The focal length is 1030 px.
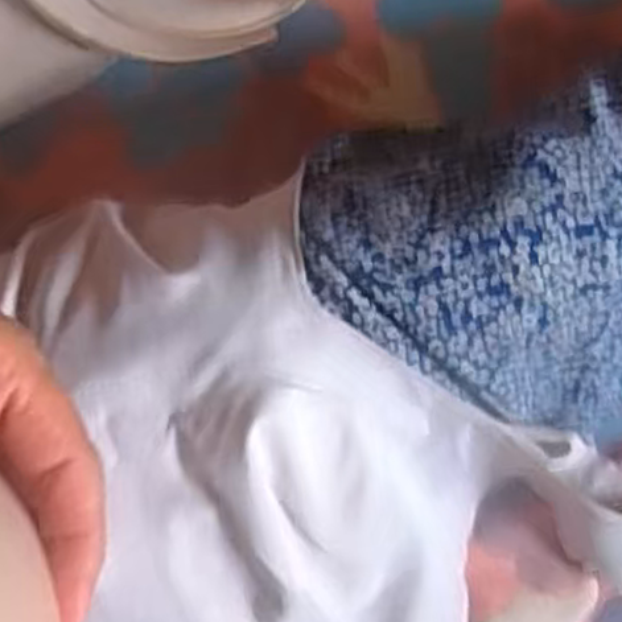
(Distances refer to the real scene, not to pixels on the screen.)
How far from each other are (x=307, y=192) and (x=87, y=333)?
104mm

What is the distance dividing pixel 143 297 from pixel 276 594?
0.117m

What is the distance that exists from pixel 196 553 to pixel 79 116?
10.92 inches

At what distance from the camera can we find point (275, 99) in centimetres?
57.1

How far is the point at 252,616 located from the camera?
1.293 ft

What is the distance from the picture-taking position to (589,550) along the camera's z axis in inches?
17.52

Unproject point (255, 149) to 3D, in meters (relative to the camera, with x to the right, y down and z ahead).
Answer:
(-0.031, -0.091, 0.573)

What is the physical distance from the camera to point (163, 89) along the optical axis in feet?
1.881

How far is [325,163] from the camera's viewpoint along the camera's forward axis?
44.6 centimetres

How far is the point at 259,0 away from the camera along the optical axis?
1.770 feet

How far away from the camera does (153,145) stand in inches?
22.48

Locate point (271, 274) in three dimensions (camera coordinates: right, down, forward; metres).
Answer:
(-0.015, -0.015, 0.398)

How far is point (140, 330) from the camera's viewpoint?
0.390 meters

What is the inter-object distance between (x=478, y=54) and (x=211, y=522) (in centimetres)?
32.4

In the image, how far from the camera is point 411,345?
400 mm

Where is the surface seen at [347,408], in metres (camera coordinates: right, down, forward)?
(0.015, 0.036, 0.400)
